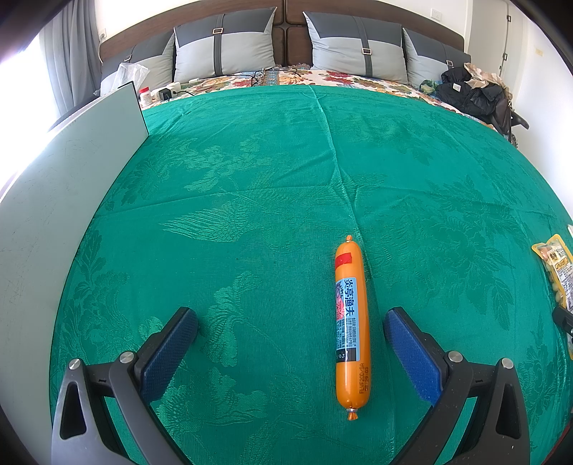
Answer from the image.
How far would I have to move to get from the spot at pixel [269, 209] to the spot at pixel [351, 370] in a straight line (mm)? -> ~119 mm
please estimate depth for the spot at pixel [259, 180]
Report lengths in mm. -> ~180 mm
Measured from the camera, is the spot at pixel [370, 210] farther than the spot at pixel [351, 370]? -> yes
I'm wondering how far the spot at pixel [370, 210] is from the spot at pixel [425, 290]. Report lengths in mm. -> ~73 mm
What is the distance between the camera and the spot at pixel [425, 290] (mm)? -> ~119 mm
